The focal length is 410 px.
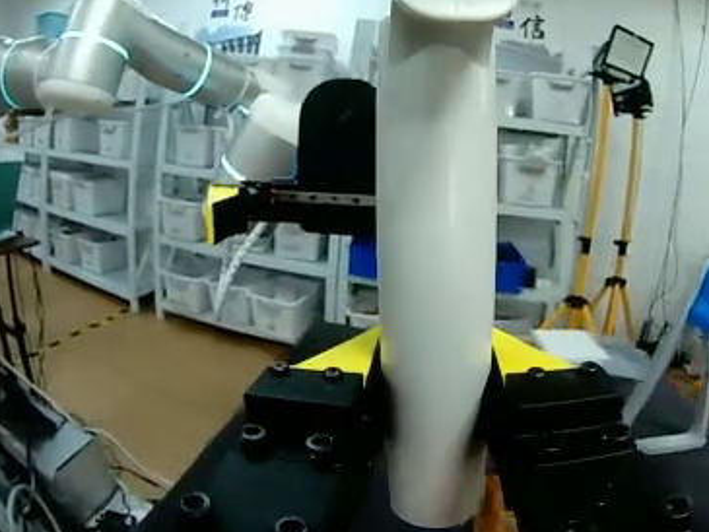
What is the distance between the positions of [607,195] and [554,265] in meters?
0.56

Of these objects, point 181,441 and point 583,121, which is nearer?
point 181,441

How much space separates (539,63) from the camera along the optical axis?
2036 millimetres

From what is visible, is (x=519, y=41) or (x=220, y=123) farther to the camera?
(x=220, y=123)

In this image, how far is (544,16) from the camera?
197.1 centimetres

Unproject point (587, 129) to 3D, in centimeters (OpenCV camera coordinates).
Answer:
(109.2, -62.4, 162.8)

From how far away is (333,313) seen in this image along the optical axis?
7.006ft

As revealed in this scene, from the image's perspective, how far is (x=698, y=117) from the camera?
1.85 m

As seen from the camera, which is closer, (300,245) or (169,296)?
(300,245)

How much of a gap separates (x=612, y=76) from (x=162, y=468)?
2.44 metres

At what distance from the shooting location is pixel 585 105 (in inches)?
63.37

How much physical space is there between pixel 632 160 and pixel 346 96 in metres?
2.05

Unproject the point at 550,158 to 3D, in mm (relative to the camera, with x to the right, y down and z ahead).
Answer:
(870, -467, 1631)

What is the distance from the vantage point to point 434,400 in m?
0.09

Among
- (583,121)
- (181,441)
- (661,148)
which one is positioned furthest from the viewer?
(661,148)

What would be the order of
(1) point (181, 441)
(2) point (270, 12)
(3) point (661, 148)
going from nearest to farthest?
(1) point (181, 441) → (3) point (661, 148) → (2) point (270, 12)

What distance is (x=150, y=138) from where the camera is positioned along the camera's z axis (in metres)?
2.34

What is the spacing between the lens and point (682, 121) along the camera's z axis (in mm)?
1885

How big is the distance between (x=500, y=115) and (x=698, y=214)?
5.415ft

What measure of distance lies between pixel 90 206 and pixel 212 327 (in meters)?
1.25

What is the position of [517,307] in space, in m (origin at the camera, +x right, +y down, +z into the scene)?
(0.943, 0.270, 2.281)

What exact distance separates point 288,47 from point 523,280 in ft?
5.72

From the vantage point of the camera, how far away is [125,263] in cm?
282.1
